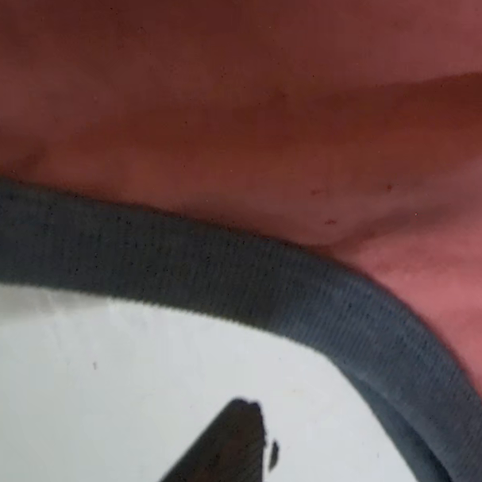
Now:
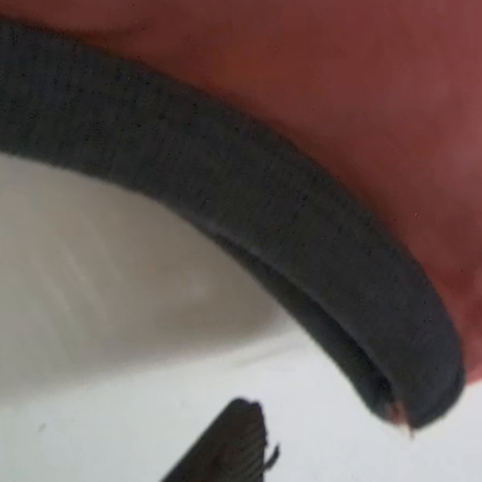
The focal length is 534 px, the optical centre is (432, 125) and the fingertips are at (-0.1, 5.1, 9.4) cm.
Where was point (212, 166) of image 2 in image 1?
[367, 336]
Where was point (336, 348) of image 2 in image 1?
[418, 463]
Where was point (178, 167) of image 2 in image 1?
[347, 335]
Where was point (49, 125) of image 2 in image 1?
[281, 309]
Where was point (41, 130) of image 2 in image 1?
[276, 312]
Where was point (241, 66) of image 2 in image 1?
[392, 266]
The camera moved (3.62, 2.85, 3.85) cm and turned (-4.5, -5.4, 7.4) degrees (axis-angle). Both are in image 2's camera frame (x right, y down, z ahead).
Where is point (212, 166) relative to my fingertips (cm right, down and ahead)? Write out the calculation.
Match in image 1: (367, 336)
Lens distortion: small
Corrected for the turn = (367, 336) rotated by (4.5, 5.4, -7.4) degrees = (443, 291)
Shift in x = 443 − 212 = 231 px
Pixels from centre = 443 − 432 = 11 px
Depth = (focal length × move right − pixels from centre × move ahead) / shift = (534 × 3.62 − 11 × 3.85) / 231 = (1933.08 − 42.35) / 231 = 1890.73 / 231 = 8.2 cm
Right of the camera = (x − centre x) × depth / focal length = (212 − 432) × 8.2 / 534 = -3.4 cm
Down from the camera = (y − centre y) × depth / focal length = (166 − 125) × 8.2 / 534 = 0.6 cm
From the fingertips = (right, down, depth) − fingertips = (-3.4, 0.6, 8.2) − (-0.1, 5.1, 9.4) = (-3.3, -4.5, -1.2) cm
Between the fingers? no
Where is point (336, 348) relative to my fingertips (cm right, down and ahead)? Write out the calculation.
Match in image 1: (418, 463)
Lens distortion: small
Corrected for the turn = (418, 463) rotated by (4.5, 5.4, -7.4) degrees = (507, 405)
Shift in x = 507 − 336 = 171 px
Pixels from centre = 507 − 432 = 75 px
Depth = (focal length × move right − pixels from centre × move ahead) / shift = (534 × 3.62 − 75 × 3.85) / 171 = (1933.08 − 288.75) / 171 = 1644.33 / 171 = 9.6 cm
Right of the camera ≈ -1.7 cm
Down from the camera ≈ 3.8 cm
From the fingertips = (right, down, depth) − fingertips = (-1.7, 3.8, 9.6) − (-0.1, 5.1, 9.4) = (-1.6, -1.3, 0.2) cm
Between the fingers? maybe
